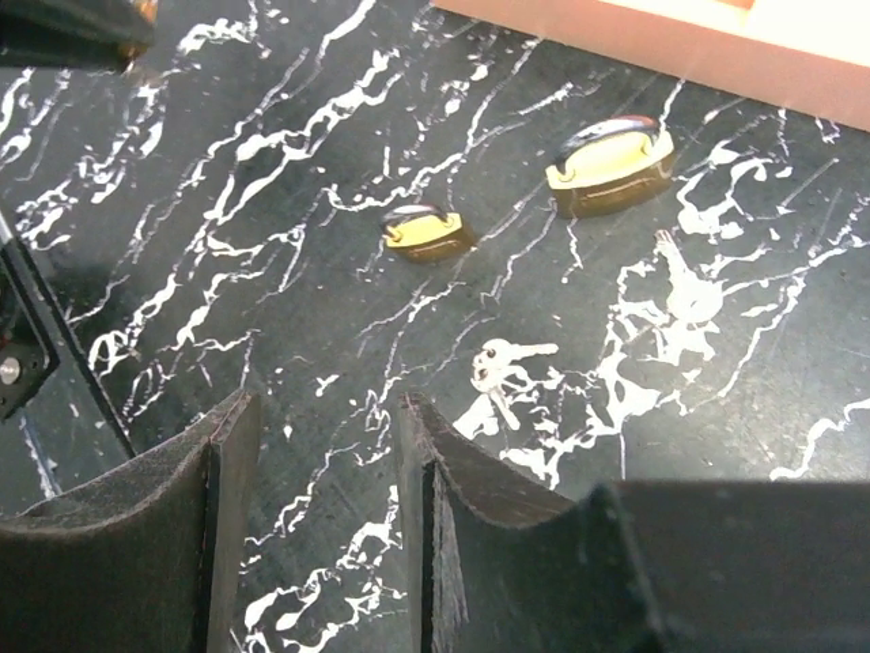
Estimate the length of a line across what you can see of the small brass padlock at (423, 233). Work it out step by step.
Real span: about 4.0 cm
Opposite edges: (384, 238), (467, 228)
Span in pixels = sqrt((467 - 384)^2 + (238 - 228)^2) = 84 px
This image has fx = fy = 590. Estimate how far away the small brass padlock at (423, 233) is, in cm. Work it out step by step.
Depth = focal length * real span / span in pixels = 590 * 4.0 / 84 = 28.1 cm
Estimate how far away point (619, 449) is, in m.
0.26
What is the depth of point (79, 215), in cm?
43.5
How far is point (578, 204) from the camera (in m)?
0.26
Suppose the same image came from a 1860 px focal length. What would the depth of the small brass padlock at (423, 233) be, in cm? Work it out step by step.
Depth = focal length * real span / span in pixels = 1860 * 4.0 / 84 = 88.6 cm
